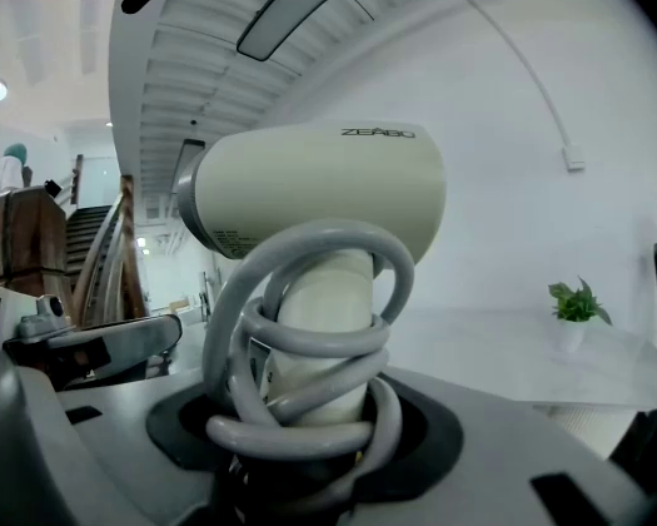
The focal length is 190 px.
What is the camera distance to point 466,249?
774mm

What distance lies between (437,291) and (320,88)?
1.588 metres

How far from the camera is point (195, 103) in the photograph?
115.6 centimetres

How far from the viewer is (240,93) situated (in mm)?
1262

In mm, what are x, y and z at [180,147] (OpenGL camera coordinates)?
(-1705, 1397, -1629)

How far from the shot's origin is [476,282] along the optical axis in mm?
755

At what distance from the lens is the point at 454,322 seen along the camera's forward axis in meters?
0.824

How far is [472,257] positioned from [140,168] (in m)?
3.364

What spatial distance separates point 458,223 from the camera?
0.781 metres

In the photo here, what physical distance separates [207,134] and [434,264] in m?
2.480

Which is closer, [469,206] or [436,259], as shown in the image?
[469,206]

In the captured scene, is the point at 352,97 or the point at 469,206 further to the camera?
the point at 352,97

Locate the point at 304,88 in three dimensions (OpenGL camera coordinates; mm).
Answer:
(-155, 1459, -1240)

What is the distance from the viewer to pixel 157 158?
1601 mm

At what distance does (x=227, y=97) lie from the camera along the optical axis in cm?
124.1

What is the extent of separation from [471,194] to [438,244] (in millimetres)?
271

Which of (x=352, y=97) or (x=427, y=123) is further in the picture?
(x=352, y=97)
